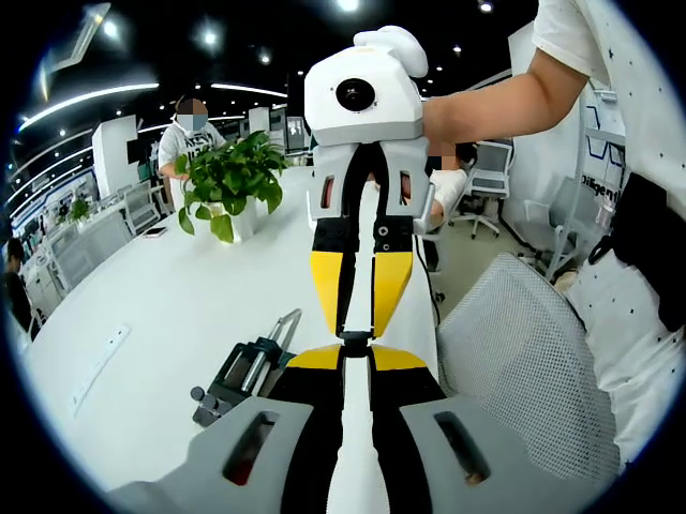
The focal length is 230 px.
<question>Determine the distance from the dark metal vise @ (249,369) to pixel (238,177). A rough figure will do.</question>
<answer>Around 47 cm, point to point.</answer>
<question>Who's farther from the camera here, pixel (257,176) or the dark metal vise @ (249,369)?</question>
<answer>The more distant is pixel (257,176).</answer>
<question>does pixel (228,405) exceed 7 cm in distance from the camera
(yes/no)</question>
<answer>yes</answer>
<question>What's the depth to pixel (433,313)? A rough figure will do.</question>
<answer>I'd say 37 cm.</answer>
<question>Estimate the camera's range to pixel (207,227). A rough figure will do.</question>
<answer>The depth is 73 cm.</answer>
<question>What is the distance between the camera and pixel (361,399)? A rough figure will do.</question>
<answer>The camera is 24 cm from pixel (361,399).</answer>
